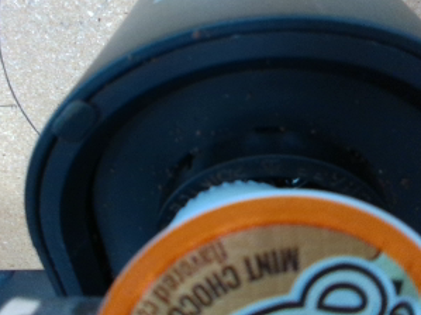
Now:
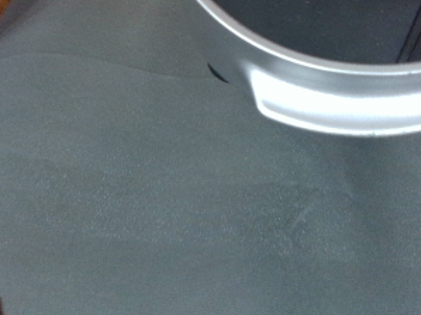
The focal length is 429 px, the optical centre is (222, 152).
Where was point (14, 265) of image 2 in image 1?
out of view
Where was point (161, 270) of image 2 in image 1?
out of view
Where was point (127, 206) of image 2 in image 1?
out of view
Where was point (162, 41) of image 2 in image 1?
out of view
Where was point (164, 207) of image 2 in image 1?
out of view
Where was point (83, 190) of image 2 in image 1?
out of view
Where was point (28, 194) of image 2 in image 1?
out of view
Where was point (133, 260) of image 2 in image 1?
out of view
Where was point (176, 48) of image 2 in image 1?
out of view
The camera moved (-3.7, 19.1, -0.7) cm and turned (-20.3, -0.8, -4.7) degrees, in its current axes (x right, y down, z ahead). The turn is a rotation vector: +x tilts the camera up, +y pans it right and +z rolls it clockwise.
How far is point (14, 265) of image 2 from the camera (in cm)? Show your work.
Same point in image 1: out of view, so can't triangulate
Depth ≈ 32.9 cm
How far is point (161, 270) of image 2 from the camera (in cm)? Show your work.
Same point in image 1: out of view, so can't triangulate
Depth ≈ 32.3 cm
